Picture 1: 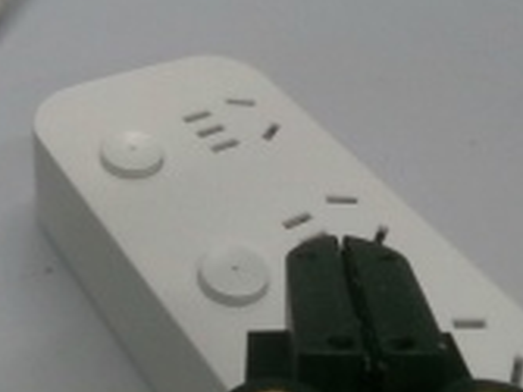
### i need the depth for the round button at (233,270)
Approx. 5.4in.

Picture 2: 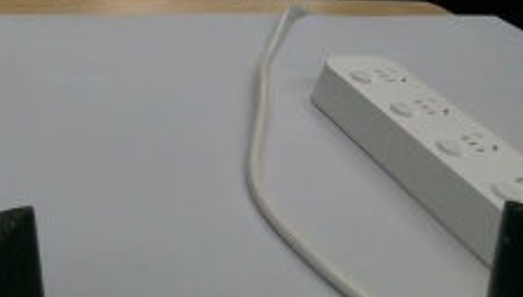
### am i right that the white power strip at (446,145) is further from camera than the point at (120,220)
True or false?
True.

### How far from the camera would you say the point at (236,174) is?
Approx. 11.3in.

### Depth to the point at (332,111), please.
Approx. 14.3in.

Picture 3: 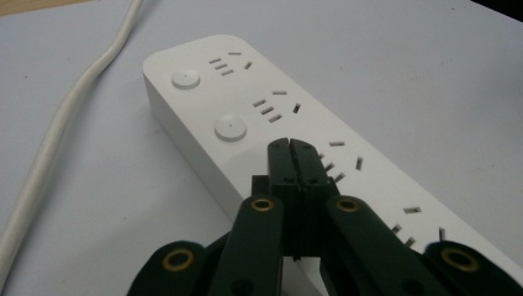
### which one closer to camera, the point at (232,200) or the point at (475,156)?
The point at (232,200).

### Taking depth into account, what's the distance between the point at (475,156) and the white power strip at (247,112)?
Approx. 6.0in.

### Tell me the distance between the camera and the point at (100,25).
Approx. 8.5in.

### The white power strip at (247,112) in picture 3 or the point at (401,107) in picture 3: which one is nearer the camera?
The white power strip at (247,112) in picture 3.

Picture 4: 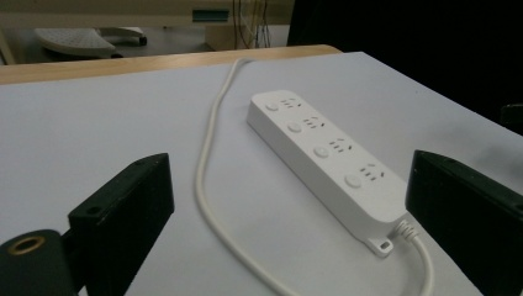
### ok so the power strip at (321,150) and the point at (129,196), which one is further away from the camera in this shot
The power strip at (321,150).

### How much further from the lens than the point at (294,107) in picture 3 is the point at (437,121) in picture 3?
Approx. 2.0in.

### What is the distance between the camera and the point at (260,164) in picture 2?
Approx. 11.9in.

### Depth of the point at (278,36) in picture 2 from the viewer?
Approx. 17.5in.

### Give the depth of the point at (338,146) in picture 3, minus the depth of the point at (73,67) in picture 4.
-10.3in.

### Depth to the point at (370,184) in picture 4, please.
Approx. 9.4in.

